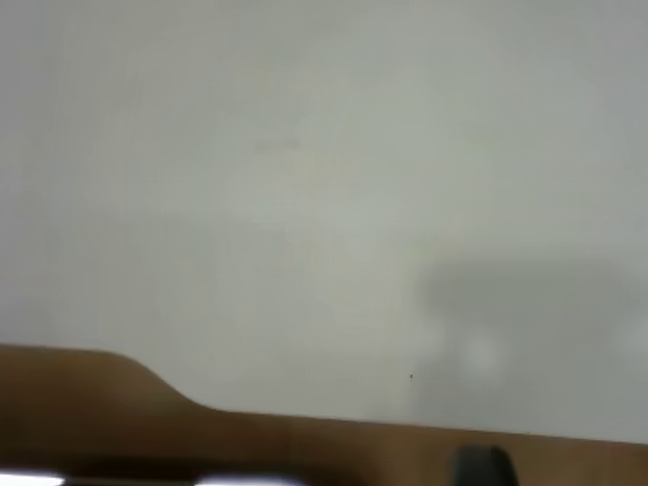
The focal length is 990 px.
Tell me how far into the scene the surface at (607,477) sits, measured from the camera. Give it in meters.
1.071 m.
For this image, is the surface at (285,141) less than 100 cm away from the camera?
Yes.
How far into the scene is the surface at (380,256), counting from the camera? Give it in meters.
0.489 m.
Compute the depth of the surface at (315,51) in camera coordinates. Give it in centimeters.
49.4 cm.
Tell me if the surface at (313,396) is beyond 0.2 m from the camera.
Yes.
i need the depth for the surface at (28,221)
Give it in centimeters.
50.1 cm.
